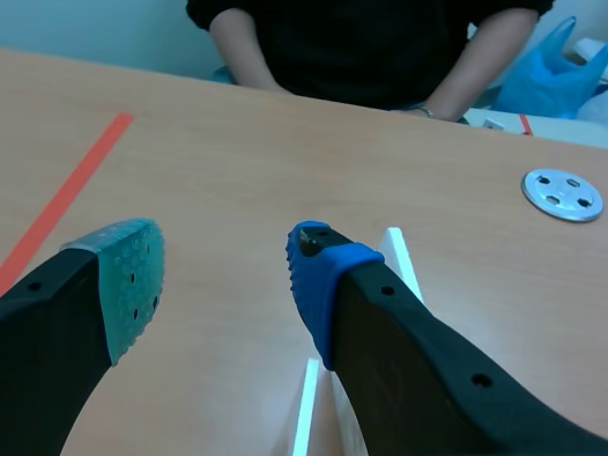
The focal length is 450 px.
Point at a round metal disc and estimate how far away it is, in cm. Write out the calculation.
Pixel: (563, 195)
Edges: (521, 182), (602, 207)
Apparent size = √((602 − 521)² + (207 − 182)²) = 85 px
Actual size ≈ 8.2 cm
Depth = focal length × actual size / apparent size = 450 × 8.2 / 85 = 43.4 cm
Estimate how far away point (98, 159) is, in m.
0.462
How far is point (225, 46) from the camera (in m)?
0.731
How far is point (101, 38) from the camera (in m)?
0.926
